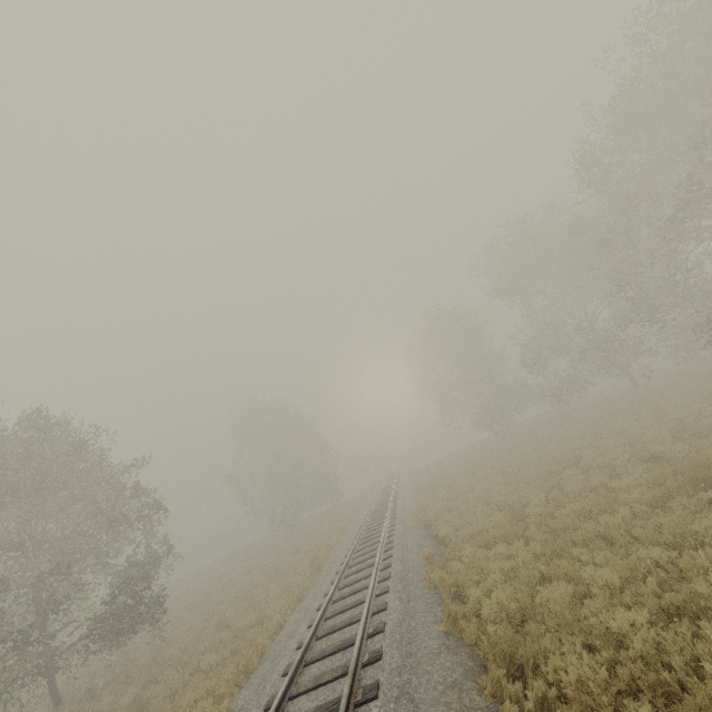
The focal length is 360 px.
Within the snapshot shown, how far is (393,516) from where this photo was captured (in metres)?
20.5

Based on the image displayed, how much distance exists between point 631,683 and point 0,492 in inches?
798

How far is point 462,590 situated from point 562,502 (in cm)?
499

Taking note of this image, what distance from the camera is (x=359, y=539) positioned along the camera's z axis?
18406mm

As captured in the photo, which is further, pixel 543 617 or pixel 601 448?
pixel 601 448

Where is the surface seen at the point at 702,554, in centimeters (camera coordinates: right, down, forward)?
(606, 348, 623)

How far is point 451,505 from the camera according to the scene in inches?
725

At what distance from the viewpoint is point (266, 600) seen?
16828mm

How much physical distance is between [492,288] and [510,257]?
4.34 metres

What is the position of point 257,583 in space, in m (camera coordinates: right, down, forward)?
(-5.90, 13.63, 21.33)

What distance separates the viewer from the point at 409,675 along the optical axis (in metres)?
6.20

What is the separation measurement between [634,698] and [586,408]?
31525 millimetres

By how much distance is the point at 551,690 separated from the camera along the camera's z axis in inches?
202

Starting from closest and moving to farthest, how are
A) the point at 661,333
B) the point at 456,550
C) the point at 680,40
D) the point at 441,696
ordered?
1. the point at 441,696
2. the point at 456,550
3. the point at 680,40
4. the point at 661,333

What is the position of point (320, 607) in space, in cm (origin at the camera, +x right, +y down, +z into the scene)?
(-108, 780, 1102)

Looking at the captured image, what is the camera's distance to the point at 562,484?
45.5 feet

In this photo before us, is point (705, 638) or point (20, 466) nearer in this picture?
point (705, 638)

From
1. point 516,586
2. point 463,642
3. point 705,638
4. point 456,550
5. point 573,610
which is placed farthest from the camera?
point 456,550

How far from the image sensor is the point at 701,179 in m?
13.7
